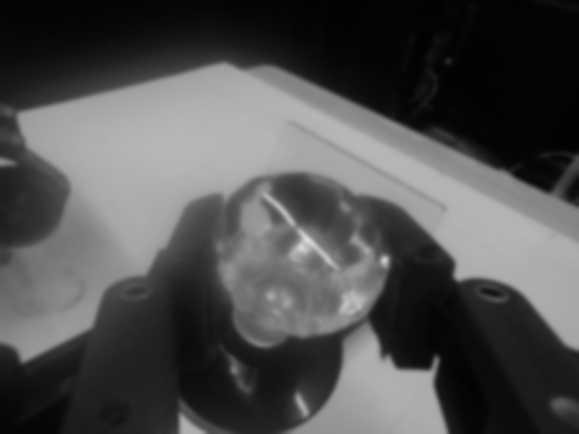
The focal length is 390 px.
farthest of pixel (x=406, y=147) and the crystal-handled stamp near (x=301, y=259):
pixel (x=406, y=147)
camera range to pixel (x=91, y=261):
11.7 inches
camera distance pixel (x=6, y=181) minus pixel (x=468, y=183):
-9.5 inches
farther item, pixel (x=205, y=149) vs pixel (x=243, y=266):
pixel (x=205, y=149)
